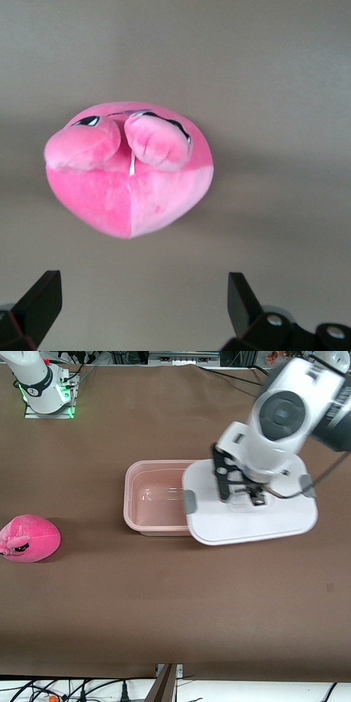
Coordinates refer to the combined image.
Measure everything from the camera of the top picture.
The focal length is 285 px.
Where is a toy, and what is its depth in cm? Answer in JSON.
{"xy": [128, 172], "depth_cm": 24.4}
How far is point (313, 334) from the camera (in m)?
0.103
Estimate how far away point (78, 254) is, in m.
0.433
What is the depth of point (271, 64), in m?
0.358
